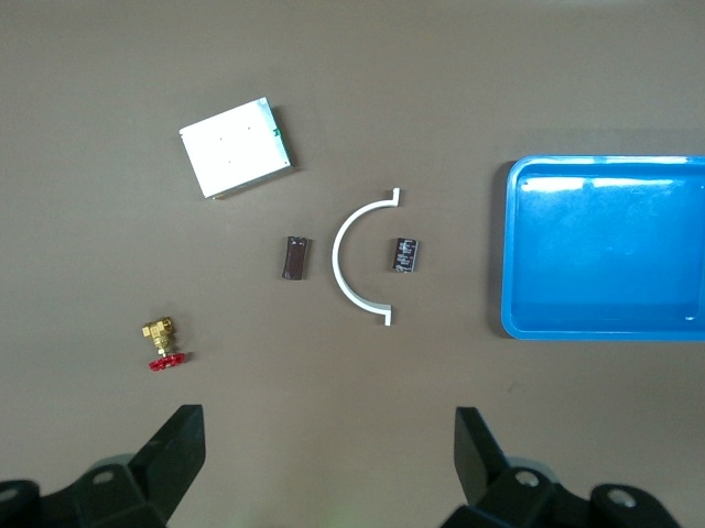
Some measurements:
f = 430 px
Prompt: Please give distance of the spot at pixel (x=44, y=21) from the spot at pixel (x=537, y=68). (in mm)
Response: 708 millimeters

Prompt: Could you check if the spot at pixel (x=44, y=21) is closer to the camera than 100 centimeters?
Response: Yes

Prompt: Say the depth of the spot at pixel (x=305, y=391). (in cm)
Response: 67 centimeters

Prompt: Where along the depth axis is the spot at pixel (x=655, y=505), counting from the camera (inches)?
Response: 4 inches

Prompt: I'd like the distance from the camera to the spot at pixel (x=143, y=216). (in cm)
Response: 64 centimeters

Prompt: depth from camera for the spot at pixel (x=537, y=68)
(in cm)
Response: 61 centimeters

